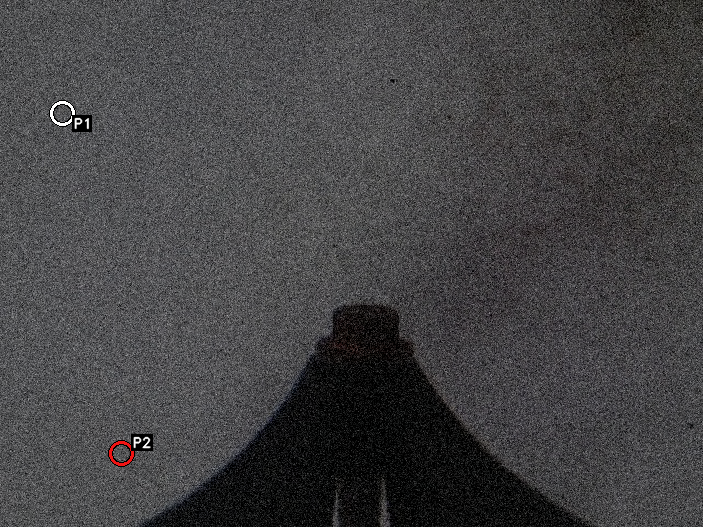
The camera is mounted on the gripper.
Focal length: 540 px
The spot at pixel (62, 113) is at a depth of 28.1 cm.
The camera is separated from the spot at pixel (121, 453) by 23.7 cm.
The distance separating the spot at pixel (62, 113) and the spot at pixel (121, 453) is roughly 17.1 cm.
